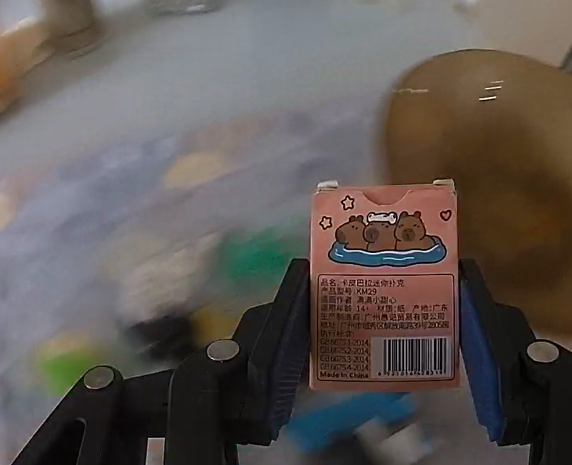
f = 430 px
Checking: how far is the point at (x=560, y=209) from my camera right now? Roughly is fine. 32 centimetres
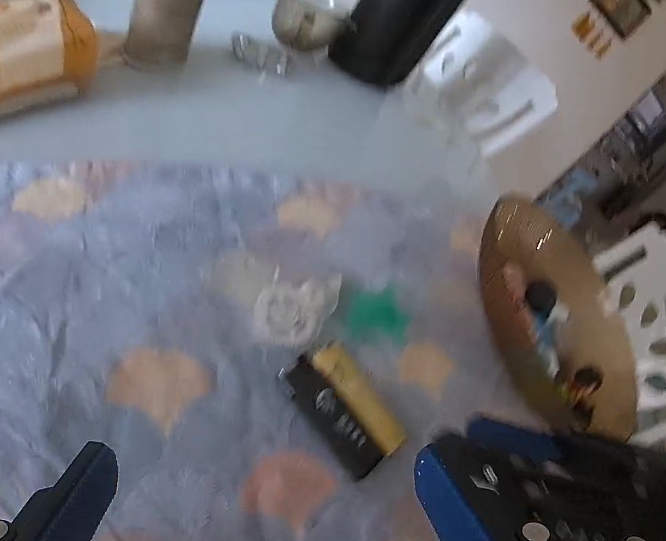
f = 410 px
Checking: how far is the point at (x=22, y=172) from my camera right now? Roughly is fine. 22 centimetres
